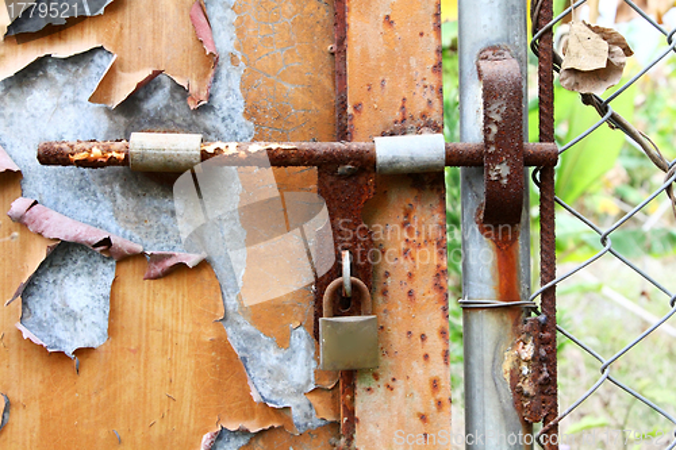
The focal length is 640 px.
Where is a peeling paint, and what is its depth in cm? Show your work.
Position in the image: (69, 229)
Opposite edges: (11, 208), (138, 253)
Span in the image = √((138 − 11)² + (253 − 208)²) = 135 px
True span ≈ 10.0 cm
Distance from the camera = focal length × true span ÷ span in the image = 640 × 10.0 ÷ 135 = 47.4 cm
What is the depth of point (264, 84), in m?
0.496
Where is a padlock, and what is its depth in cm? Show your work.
Position in the image: (348, 333)
Opposite edges: (349, 369), (350, 277)
Span in the image = √((350 − 349)² + (369 − 277)²) = 92 px
True span ≈ 6.4 cm
Distance from the camera = focal length × true span ÷ span in the image = 640 × 6.4 ÷ 92 = 44.5 cm
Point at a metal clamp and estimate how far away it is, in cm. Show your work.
Position in the image: (502, 137)
Opposite edges: (499, 47), (504, 223)
Span in the image = √((504 − 499)² + (223 − 47)²) = 176 px
True span ≈ 11.9 cm
Distance from the camera = focal length × true span ÷ span in the image = 640 × 11.9 ÷ 176 = 43.3 cm
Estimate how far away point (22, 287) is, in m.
0.476
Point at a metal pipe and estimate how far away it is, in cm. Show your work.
Position in the image: (277, 153)
Opposite edges: (38, 153), (557, 157)
Span in the image = √((557 − 38)² + (157 − 153)²) = 519 px
True span ≈ 35.3 cm
Distance from the camera = focal length × true span ÷ span in the image = 640 × 35.3 ÷ 519 = 43.5 cm
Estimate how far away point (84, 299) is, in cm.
48.1
